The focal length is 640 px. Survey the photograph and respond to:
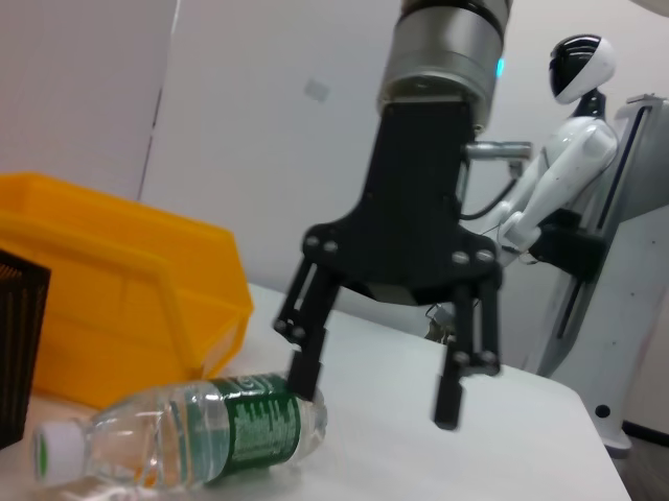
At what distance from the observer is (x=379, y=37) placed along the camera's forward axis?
788 millimetres

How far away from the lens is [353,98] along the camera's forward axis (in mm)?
805

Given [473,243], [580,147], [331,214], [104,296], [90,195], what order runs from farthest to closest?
1. [580,147]
2. [331,214]
3. [90,195]
4. [104,296]
5. [473,243]

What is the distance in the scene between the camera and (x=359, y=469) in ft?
1.488

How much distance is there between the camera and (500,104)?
2387mm

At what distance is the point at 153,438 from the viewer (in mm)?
344

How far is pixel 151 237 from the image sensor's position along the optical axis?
529 millimetres

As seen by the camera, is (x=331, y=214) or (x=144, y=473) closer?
(x=144, y=473)

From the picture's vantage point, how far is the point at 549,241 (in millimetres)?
1961

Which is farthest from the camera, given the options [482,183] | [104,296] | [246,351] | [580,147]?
[482,183]

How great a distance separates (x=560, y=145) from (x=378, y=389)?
156.6 cm

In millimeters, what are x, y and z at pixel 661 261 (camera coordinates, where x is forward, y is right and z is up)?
(1917, 994, -24)

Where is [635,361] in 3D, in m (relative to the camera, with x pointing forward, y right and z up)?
(2.000, 0.956, -0.338)

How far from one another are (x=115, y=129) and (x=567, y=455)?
0.593 meters

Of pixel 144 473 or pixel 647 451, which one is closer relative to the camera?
pixel 144 473

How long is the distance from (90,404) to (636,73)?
93.77 inches

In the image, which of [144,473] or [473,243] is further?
[144,473]

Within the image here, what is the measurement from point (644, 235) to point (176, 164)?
61.21 inches

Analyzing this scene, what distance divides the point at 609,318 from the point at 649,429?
0.821 m

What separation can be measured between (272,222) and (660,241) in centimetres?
149.3

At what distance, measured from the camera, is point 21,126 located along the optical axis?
601 mm

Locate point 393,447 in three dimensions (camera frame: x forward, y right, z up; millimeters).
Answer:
(499, 51, -152)

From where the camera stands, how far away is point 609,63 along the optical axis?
75.22 inches
